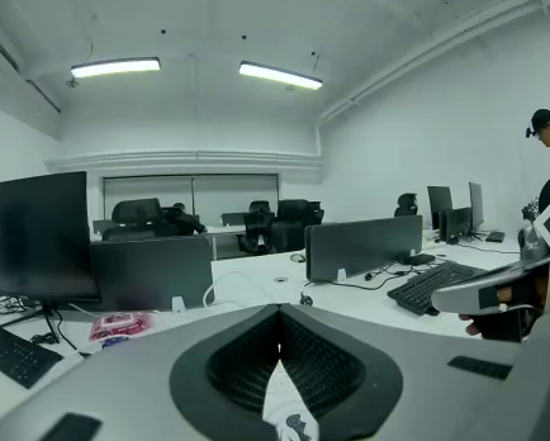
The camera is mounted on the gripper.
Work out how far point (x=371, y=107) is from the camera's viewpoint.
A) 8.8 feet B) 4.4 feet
A)

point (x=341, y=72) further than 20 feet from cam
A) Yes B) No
B)

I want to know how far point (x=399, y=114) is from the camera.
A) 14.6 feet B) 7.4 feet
B)

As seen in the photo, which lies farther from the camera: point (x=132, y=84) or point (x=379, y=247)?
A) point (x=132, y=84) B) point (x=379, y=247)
A)

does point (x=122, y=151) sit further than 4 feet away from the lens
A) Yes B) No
A)

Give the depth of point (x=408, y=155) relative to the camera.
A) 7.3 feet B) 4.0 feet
A)

